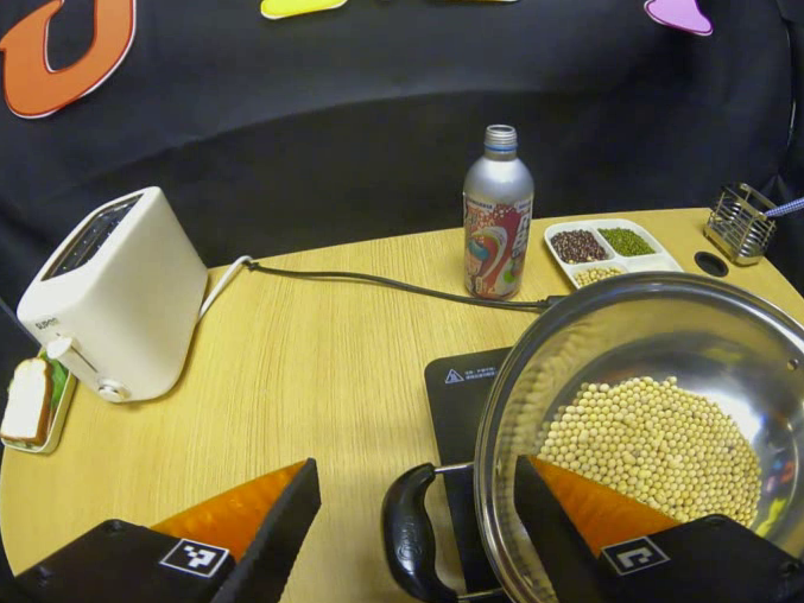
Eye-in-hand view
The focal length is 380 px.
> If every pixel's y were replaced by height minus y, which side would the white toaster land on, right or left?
left
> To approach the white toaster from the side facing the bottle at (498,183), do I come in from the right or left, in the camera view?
right
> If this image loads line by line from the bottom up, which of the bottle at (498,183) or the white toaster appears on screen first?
the white toaster
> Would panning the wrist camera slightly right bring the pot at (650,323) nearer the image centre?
yes
